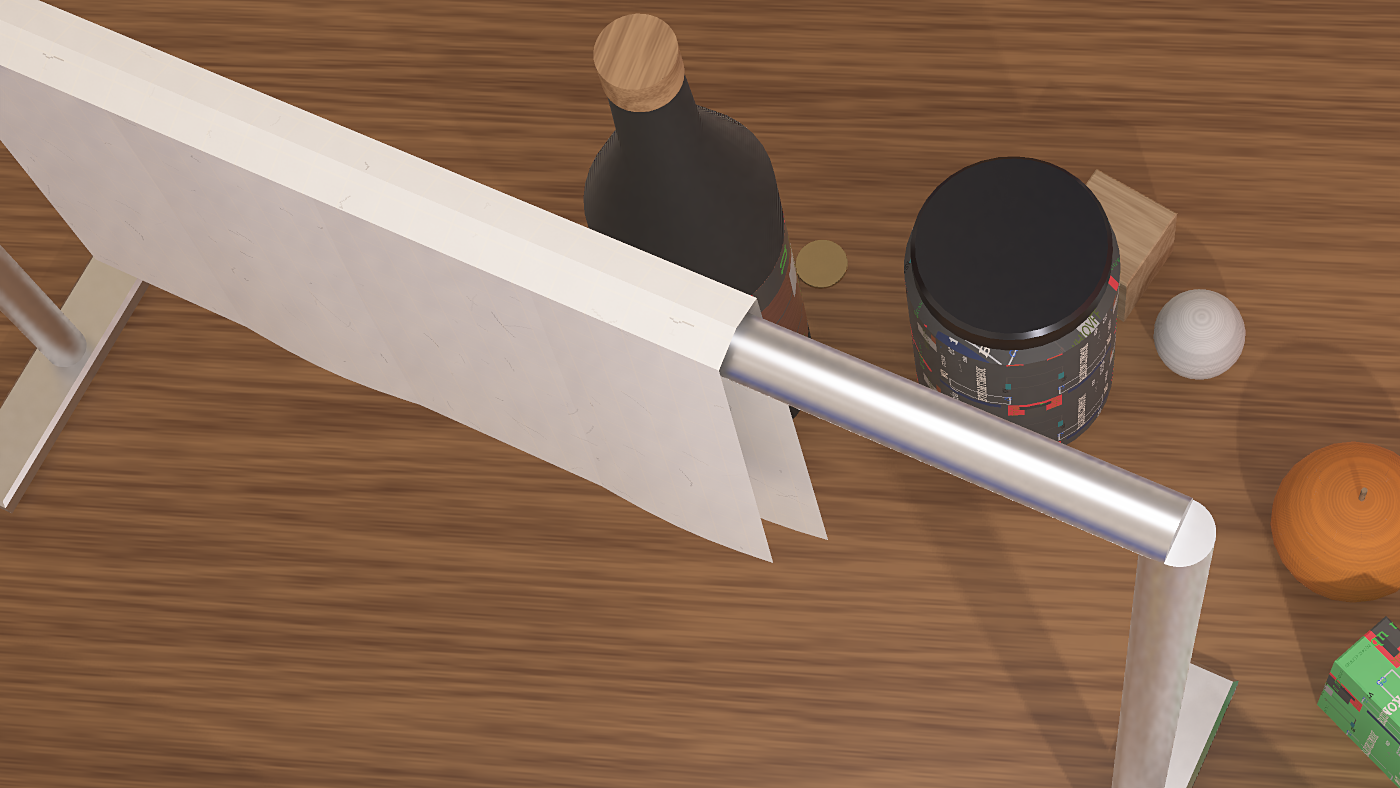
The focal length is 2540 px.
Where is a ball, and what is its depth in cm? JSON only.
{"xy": [1199, 334], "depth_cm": 110.4}
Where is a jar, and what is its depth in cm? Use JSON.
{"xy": [1015, 294], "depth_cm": 101.3}
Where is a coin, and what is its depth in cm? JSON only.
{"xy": [821, 264], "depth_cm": 117.8}
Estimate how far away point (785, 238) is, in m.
1.03
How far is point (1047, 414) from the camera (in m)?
1.08
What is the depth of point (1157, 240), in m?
1.12
